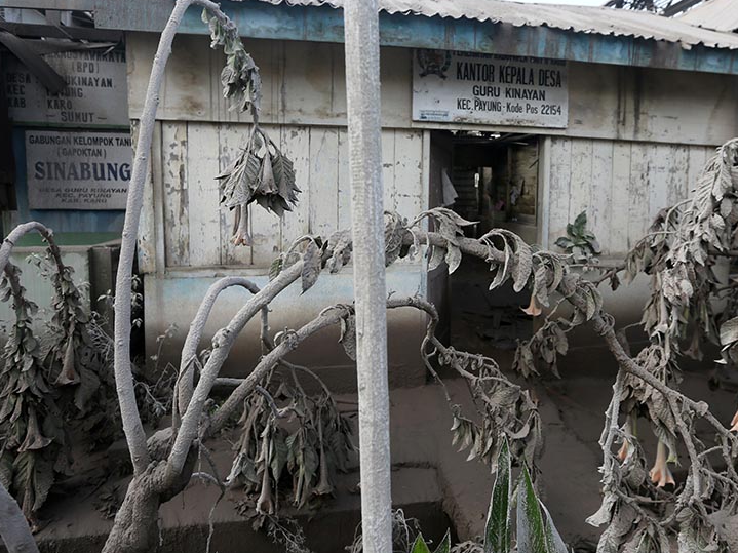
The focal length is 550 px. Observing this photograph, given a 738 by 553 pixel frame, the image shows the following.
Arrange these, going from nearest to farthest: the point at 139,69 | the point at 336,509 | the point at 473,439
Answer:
1. the point at 473,439
2. the point at 336,509
3. the point at 139,69

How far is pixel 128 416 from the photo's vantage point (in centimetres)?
171

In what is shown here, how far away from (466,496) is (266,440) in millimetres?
1277

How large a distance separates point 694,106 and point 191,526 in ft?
17.4

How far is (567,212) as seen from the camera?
4859mm

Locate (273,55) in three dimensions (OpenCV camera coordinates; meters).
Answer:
(-0.72, -1.67, 4.14)

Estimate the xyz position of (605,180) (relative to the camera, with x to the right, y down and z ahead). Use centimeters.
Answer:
(212, -87, 491)

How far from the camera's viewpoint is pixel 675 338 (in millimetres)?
2919

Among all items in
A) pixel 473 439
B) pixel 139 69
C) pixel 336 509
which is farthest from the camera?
pixel 139 69

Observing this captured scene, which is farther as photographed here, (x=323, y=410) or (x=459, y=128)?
(x=459, y=128)

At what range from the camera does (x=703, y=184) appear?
2849 millimetres

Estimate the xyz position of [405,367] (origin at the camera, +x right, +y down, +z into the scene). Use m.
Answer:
(0.31, 0.76, 4.52)

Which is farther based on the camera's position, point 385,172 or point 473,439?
point 385,172

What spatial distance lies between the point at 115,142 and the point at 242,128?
2751 mm

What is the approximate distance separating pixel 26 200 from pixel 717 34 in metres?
7.47

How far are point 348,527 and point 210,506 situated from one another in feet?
2.68

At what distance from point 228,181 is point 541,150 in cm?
357

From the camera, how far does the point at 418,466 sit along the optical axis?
3.64 meters

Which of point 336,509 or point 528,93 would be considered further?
point 528,93

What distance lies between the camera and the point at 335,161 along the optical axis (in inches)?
171

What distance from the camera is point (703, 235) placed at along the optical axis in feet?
8.82

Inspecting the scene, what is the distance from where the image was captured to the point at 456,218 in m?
1.93

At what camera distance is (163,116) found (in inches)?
158
